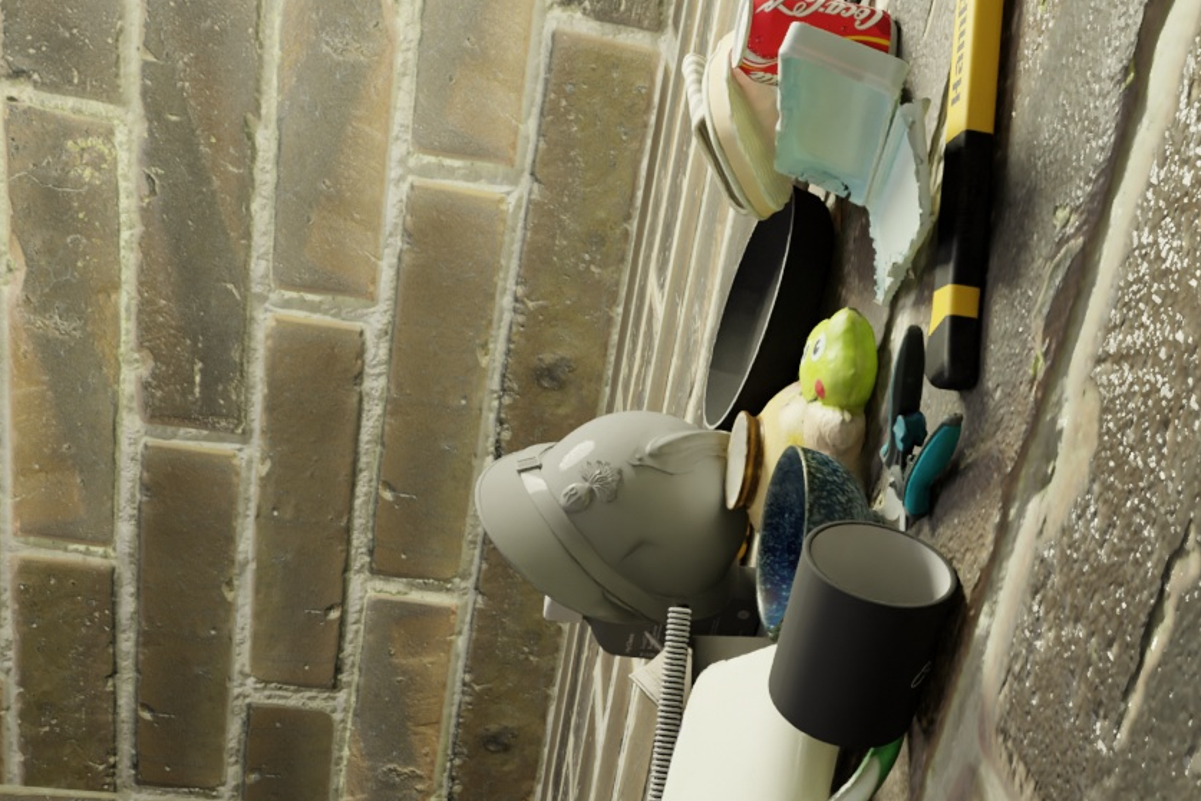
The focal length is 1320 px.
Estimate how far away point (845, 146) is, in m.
0.708
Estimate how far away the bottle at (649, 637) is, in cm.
109.5
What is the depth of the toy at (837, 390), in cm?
85.0
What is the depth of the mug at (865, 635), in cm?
68.3
